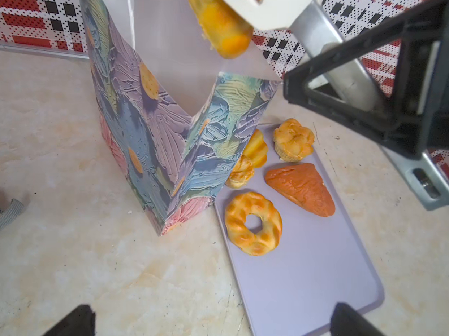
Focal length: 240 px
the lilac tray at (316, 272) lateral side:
right
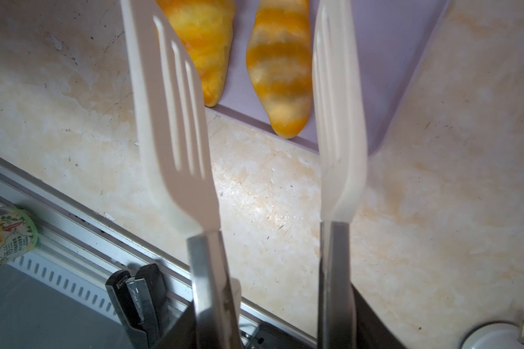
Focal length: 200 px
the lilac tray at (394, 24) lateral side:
right
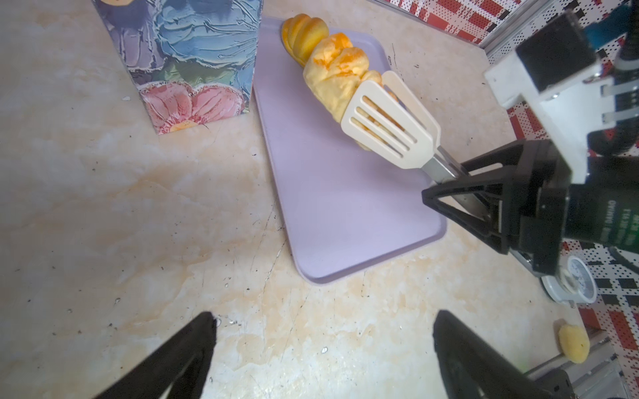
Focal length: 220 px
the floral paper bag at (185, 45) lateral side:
left
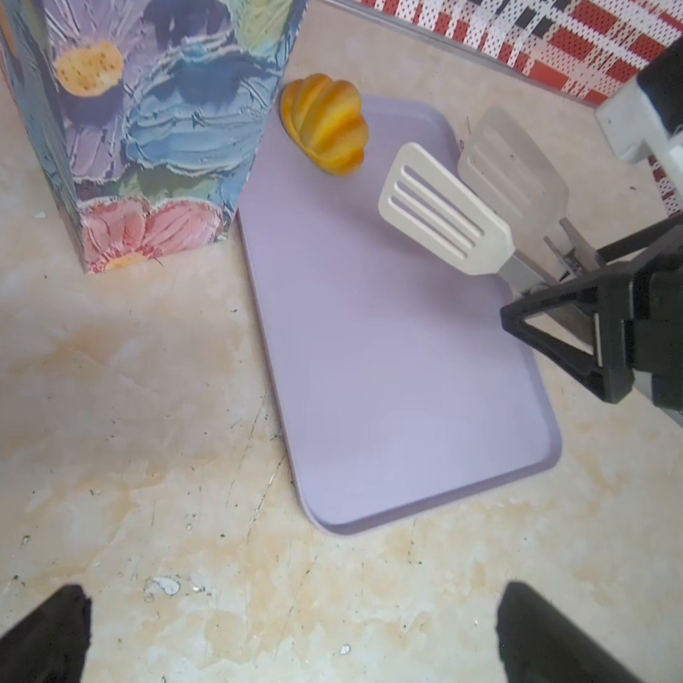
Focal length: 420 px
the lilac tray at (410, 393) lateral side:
right
